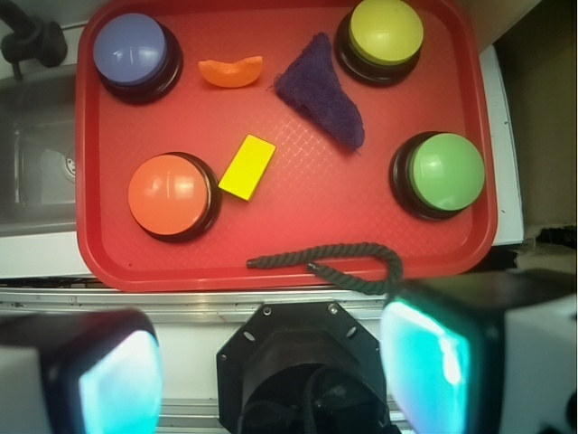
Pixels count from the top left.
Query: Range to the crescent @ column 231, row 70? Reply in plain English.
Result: The camera is separated from the crescent @ column 231, row 70 by 279 millimetres.
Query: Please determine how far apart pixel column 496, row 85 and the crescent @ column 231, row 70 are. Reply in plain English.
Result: As the crow flies, pixel column 496, row 85 to the crescent @ column 231, row 70 is 294 millimetres.
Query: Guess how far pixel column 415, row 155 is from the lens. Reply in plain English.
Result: From the lens, pixel column 415, row 155 is about 269 millimetres away.
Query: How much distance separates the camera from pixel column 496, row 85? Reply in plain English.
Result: The z-distance from the camera to pixel column 496, row 85 is 314 millimetres.
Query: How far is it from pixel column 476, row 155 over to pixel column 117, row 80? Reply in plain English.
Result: The distance separating pixel column 476, row 155 and pixel column 117, row 80 is roughly 342 millimetres.
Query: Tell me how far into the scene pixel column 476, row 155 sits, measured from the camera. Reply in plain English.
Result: The distance between the lens and pixel column 476, row 155 is 272 millimetres.
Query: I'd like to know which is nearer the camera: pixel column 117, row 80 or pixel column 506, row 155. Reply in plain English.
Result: Between pixel column 117, row 80 and pixel column 506, row 155, the one more in the foreground is pixel column 117, row 80.
